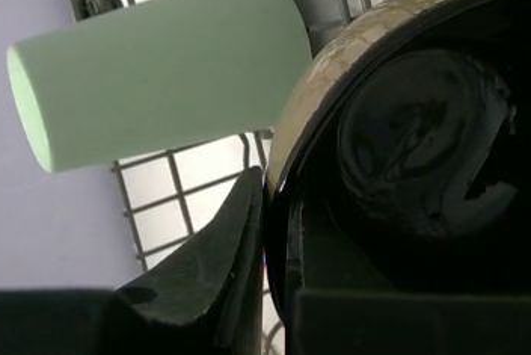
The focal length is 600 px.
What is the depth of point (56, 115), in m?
0.240
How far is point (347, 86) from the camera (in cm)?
11.5
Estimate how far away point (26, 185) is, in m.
0.720
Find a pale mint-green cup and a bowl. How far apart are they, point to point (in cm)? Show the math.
Pale mint-green cup: at (199, 64), depth ≈ 26.8 cm
Bowl: at (495, 133), depth ≈ 18.0 cm
Gap across the image ≈ 10.9 cm
Depth gap = 26.8 - 18.0 = 8.8 cm
Distance = sqrt(gap across the image^2 + depth gap^2) = sqrt(10.9^2 + 8.8^2) = 14.0 cm
